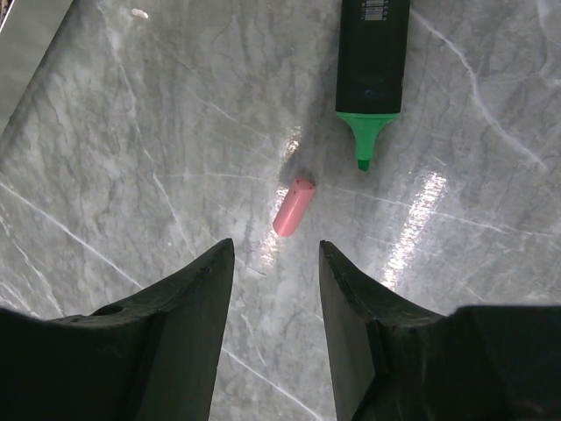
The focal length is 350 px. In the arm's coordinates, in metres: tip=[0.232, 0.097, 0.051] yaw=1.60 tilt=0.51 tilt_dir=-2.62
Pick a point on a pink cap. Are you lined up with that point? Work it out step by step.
Pink cap: at (296, 201)
Where the gripper would land: (296, 215)
Gap right in the picture ≈ 0.000 m
Gap up in the picture ≈ 0.009 m
Picture right, in the arm's axes = (cos(yaw), sin(yaw)) = (cos(1.60), sin(1.60)) = (-0.029, 1.000)
Picture up, in the arm's axes = (-sin(yaw), cos(yaw)) = (-1.000, -0.029)
Move = gap right × picture right + gap up × picture up = 0.000 × (-0.029, 1.000) + 0.009 × (-1.000, -0.029) = (-0.009, 0.000) m
Target = tip + move = (0.232, 0.097) + (-0.009, 0.000) = (0.223, 0.097) m
Length of the move = √((-0.009)² + 0.000²) = 0.009 m
Lined up (within 0.02 m)? 0.009 < 0.02, so yes
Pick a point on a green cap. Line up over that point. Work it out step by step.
Green cap: at (366, 126)
Where the gripper would land: (296, 215)
Gap right in the picture ≈ 0.032 m
Gap up in the picture ≈ 0.050 m
Picture right, in the arm's axes = (cos(yaw), sin(yaw)) = (cos(1.60), sin(1.60)) = (-0.029, 1.000)
Picture up, in the arm's axes = (-sin(yaw), cos(yaw)) = (-1.000, -0.029)
Move = gap right × picture right + gap up × picture up = 0.032 × (-0.029, 1.000) + 0.050 × (-1.000, -0.029) = (-0.051, 0.031) m
Target = tip + move = (0.232, 0.097) + (-0.051, 0.031) = (0.181, 0.128) m
Length of the move = √((-0.051)² + 0.031²) = 0.060 m
Lined up before moving (within 0.02 m)? 0.060 ≥ 0.02, so no
